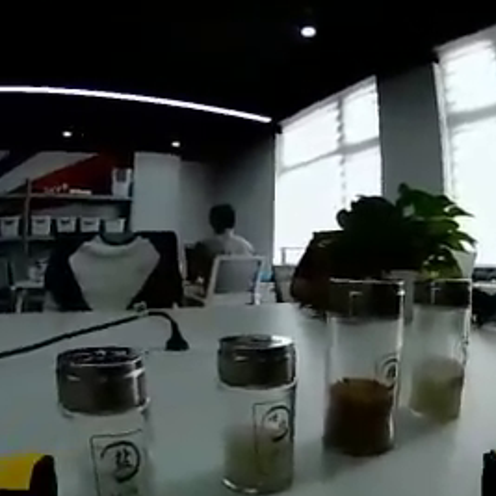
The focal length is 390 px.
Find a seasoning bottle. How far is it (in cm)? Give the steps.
Location: (257, 365)
Endpoints: (227, 414), (294, 414)
Apparent span = 294 - 227 = 67 px
Actual span ≈ 3.7 cm
Distance = focal length * actual span / apparent span = 390 * 3.7 / 67 = 21.5 cm
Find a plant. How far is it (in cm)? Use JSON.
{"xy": [405, 234], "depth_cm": 95.4}
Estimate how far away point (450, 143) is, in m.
2.525
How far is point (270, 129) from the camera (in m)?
4.515
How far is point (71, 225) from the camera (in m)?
4.411
